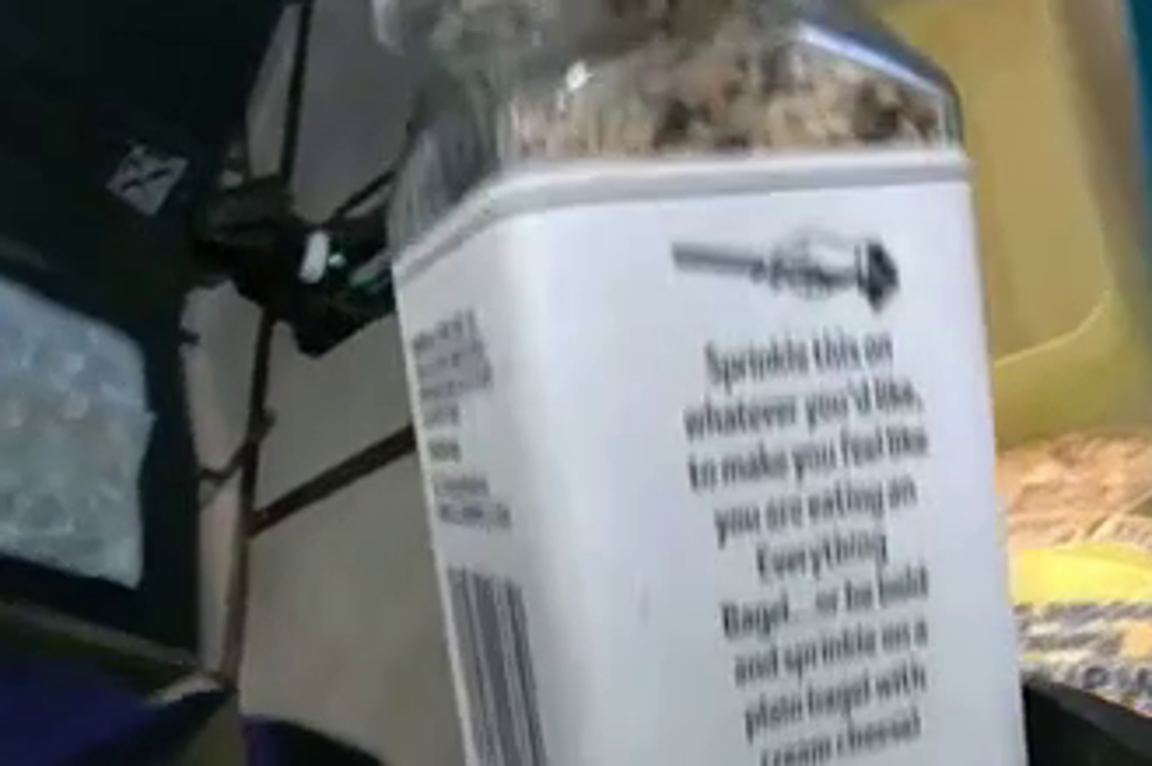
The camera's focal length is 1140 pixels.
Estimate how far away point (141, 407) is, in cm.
271.9
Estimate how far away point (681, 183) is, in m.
0.082
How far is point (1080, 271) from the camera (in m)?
0.423
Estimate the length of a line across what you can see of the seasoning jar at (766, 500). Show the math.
True size ~ 4.7 cm
Opposite edges: (431, 534), (989, 479)
Size in the image = sqrt((989 - 431)**2 + (534 - 479)**2) = 561 px
